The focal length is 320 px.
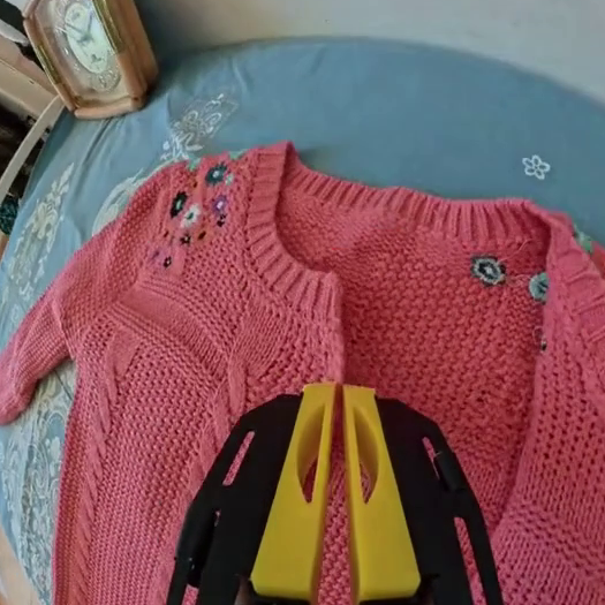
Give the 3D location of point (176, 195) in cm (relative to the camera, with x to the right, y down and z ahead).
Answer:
(-12.0, -10.8, 30.3)

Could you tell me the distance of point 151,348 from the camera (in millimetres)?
255

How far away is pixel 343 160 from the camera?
26.1 cm

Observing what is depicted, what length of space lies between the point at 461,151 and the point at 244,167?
17.6 centimetres

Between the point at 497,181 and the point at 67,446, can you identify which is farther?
the point at 67,446

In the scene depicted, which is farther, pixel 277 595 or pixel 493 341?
pixel 493 341

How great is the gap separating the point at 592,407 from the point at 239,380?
0.21 meters

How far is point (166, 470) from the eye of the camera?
21.9 cm

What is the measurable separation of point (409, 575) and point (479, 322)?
158mm

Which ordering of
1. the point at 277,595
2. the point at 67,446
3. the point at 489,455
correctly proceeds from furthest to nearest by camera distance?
the point at 67,446 > the point at 489,455 > the point at 277,595

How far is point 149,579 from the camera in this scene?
0.661 ft

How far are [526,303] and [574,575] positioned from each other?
156mm

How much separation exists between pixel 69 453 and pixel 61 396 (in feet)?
0.32

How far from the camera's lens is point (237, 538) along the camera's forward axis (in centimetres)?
5.6

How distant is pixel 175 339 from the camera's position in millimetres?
250

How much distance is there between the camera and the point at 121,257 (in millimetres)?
309

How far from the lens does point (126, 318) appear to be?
0.28 meters

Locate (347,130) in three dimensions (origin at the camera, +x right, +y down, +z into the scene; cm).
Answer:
(3.5, -15.4, 27.2)

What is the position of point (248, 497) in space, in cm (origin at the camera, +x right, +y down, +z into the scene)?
(-1.4, 4.6, 6.7)

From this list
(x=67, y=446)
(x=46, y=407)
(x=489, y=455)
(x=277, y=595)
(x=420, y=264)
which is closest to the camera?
(x=277, y=595)

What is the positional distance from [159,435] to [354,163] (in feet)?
0.87

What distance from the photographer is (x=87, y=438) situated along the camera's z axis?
268mm

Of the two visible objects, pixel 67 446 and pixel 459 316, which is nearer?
pixel 459 316
